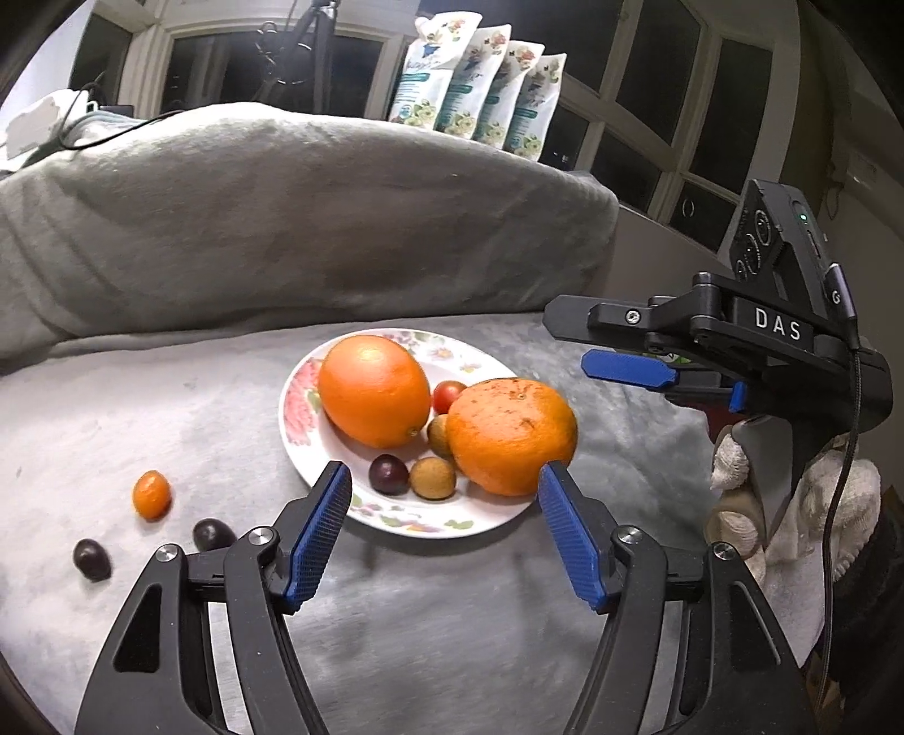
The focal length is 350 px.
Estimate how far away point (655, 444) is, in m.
0.287
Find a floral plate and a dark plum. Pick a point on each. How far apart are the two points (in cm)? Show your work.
Floral plate: pixel (312, 440), depth ≈ 19.1 cm
Dark plum: pixel (387, 473), depth ≈ 18.9 cm
Gap in the image plane ≈ 4.9 cm
Depth gap = 19.1 - 18.9 = 0.2 cm
Distance = √(gap in the image plane² + depth gap²) = √(4.9² + 0.2²) = 4.9 cm
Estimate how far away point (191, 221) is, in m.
0.194
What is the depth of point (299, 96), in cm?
69.8
